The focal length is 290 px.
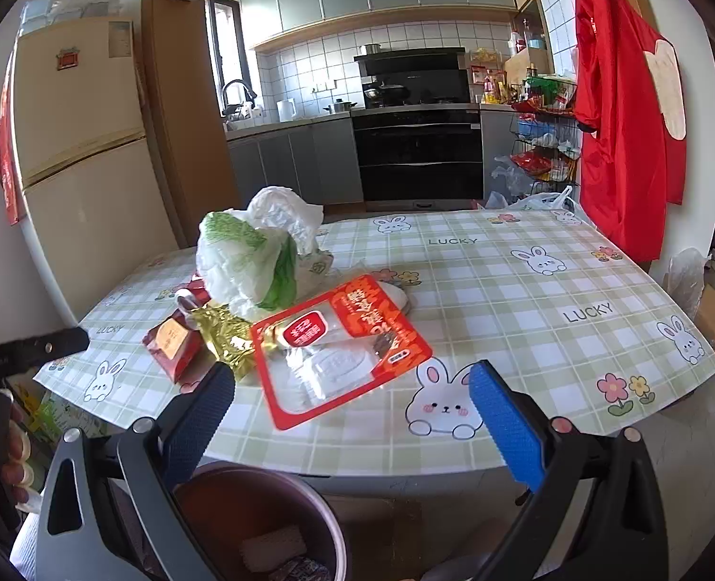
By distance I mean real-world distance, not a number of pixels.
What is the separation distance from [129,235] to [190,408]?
2.962 feet

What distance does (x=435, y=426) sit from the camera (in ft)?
0.736

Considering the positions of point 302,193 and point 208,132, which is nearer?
point 208,132

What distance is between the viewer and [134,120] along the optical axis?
60.4 centimetres

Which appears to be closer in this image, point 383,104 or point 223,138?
point 223,138

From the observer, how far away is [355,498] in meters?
0.464

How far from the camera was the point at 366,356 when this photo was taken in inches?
10.86

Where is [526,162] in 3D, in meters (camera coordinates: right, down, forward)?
(0.897, -0.669, 1.253)

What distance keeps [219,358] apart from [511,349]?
328mm

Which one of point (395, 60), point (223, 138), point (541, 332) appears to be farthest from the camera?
point (395, 60)

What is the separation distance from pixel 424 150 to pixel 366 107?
0.756m

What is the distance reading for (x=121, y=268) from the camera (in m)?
0.661

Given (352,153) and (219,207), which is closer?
(219,207)

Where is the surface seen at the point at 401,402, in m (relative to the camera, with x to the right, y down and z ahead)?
(0.040, 0.103, 0.252)

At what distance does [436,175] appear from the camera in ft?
6.335

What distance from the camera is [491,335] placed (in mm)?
303

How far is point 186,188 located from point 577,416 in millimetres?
1130

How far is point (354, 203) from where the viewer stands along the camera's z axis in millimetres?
2212

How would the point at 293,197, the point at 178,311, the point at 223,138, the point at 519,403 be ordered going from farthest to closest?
1. the point at 223,138
2. the point at 178,311
3. the point at 293,197
4. the point at 519,403

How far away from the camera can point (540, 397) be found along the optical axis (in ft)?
0.727

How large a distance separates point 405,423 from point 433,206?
2048mm

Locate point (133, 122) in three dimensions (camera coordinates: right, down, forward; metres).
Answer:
(-0.711, -0.529, 0.604)

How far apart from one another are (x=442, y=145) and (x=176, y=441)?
212.0 cm
